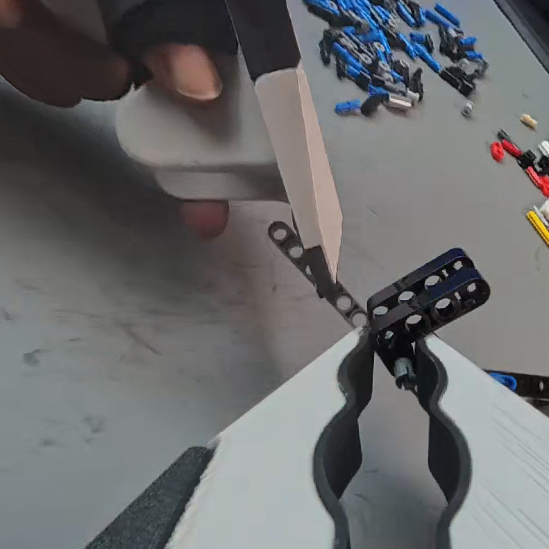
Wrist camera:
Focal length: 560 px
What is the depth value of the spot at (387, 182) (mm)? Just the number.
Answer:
314
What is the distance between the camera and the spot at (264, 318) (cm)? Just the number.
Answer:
23.0
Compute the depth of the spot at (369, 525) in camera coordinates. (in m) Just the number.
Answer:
0.183
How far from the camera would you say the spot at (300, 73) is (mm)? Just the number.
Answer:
181
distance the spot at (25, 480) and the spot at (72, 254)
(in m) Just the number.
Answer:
0.084
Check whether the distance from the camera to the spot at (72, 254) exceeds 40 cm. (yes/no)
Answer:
No
